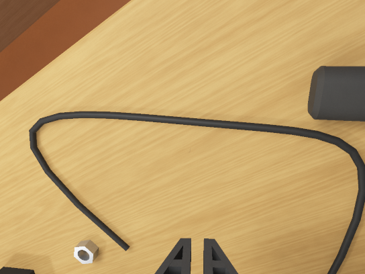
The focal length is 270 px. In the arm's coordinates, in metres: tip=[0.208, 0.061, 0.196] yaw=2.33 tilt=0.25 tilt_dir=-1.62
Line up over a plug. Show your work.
Plug: pixel (347, 93)
Going straight down, the gripper lands at: (221, 163)
Error right in the image ~ 0.070 m
Error up in the image ~ 0.058 m
Image right, in the arm's axes = (cos(yaw), sin(yaw)) = (cos(2.33), sin(2.33)) = (-0.688, 0.725)
Image up, in the arm's axes = (-sin(yaw), cos(yaw)) = (-0.725, -0.688)
Move = error right * image right + error up * image up = 0.070 * (-0.688, 0.725) + 0.058 * (-0.725, -0.688) = (-0.090, 0.011) m
Target = tip + move = (0.208, 0.061) + (-0.090, 0.011) = (0.118, 0.072) m
Distance to move = sqrt((-0.090)**2 + 0.011**2) = 0.091 m
Lined up before the move (within 0.02 m)? 0.091 >= 0.02, so no
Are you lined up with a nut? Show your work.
Nut: pixel (84, 255)
Going straight down, the gripper lands at: (221, 163)
Error right in the image ~ -0.129 m
Error up in the image ~ -0.104 m
Image right, in the arm's axes = (cos(yaw), sin(yaw)) = (cos(2.33), sin(2.33)) = (-0.688, 0.725)
Image up, in the arm's axes = (-sin(yaw), cos(yaw)) = (-0.725, -0.688)
Move = error right * image right + error up * image up = -0.129 * (-0.688, 0.725) + (-0.104) * (-0.725, -0.688) = (0.164, -0.022) m
Target = tip + move = (0.208, 0.061) + (0.164, -0.022) = (0.372, 0.039) m
Distance to move = sqrt(0.164**2 + (-0.022)**2) = 0.165 m
Lined up (within 0.02 m)? 0.165 >= 0.02, so no
